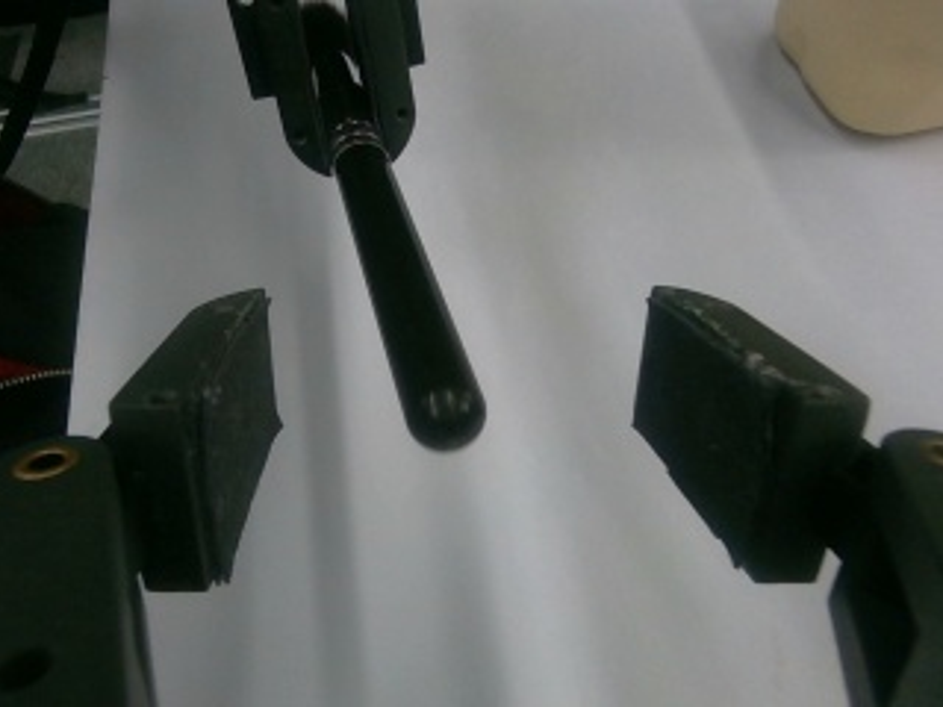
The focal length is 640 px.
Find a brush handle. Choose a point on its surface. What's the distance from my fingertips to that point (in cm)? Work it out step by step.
Where the fingertips would meet: at (462, 390), depth ≈ 11.2 cm
Brush handle: at (437, 384), depth ≈ 9.1 cm
Ahead = object depth - fingertip depth = 9.1 - 11.2 = -2.1 cm
Right of the fingertips ≈ -0.5 cm
Down from the fingertips ≈ -0.2 cm
Straight-line distance = sqrt(ahead^2 + right^2 + down^2) = sqrt((-2.1)^2 + (-0.5)^2 + (-0.2)^2) = 2.2 cm
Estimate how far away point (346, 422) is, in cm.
21.0
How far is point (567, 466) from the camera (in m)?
0.199
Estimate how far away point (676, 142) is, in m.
0.257
